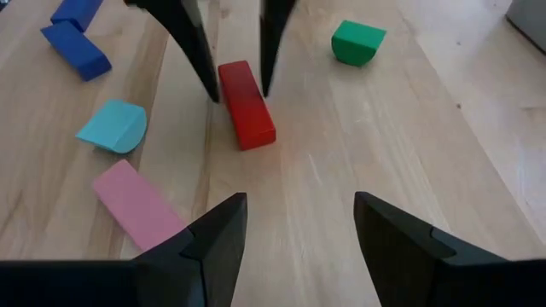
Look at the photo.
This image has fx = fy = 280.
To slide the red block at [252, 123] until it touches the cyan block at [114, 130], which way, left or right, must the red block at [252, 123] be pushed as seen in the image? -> Left.
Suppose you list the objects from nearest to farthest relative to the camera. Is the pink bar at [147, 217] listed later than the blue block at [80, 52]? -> No.
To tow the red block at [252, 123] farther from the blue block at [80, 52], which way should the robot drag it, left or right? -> Right.
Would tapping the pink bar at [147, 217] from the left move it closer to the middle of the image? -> Yes.
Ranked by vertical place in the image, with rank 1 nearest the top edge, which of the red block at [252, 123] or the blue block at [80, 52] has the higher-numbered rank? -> The red block.
